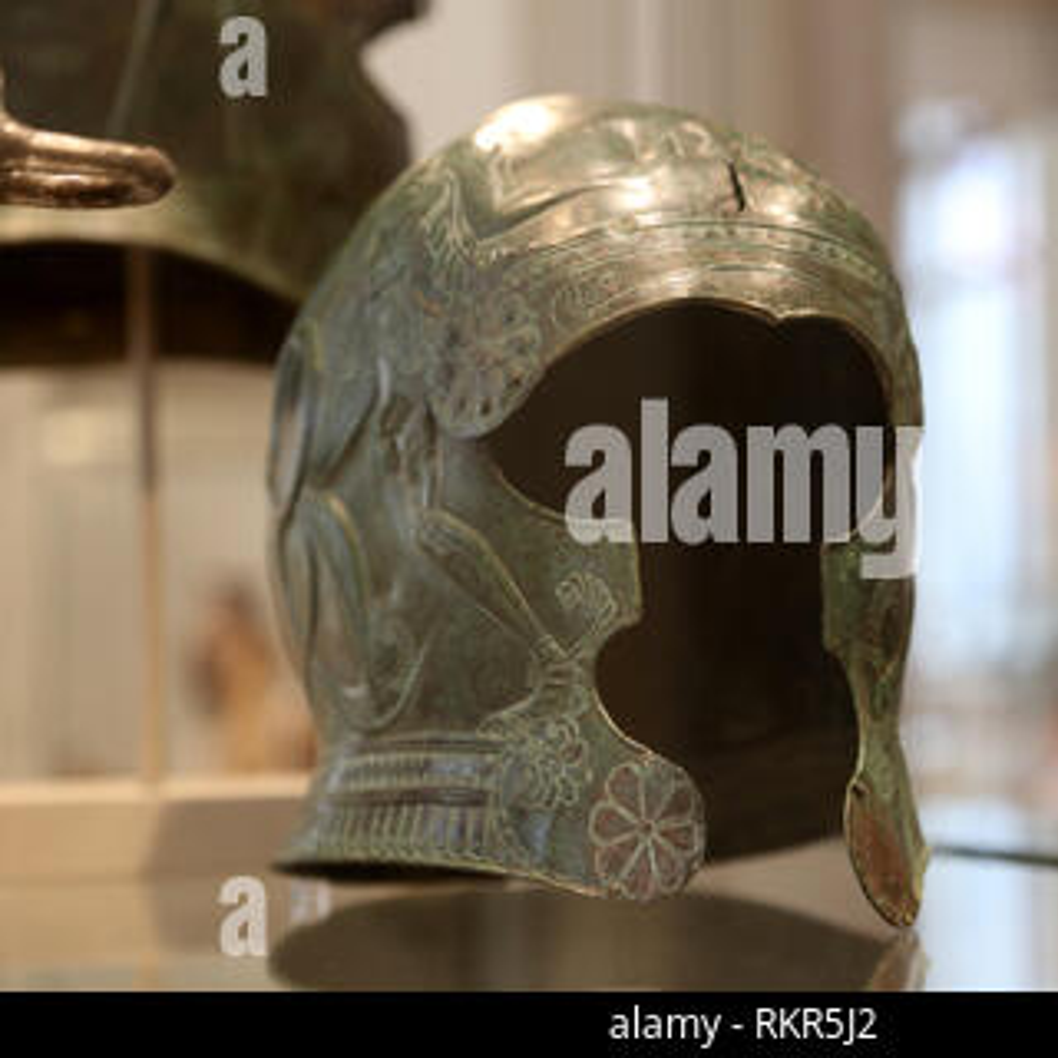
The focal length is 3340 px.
- depth of the bronze helmet @ <494, 560> (cm): 115.2
- the bronze helmet @ <494, 560> physical width (cm): 21.7
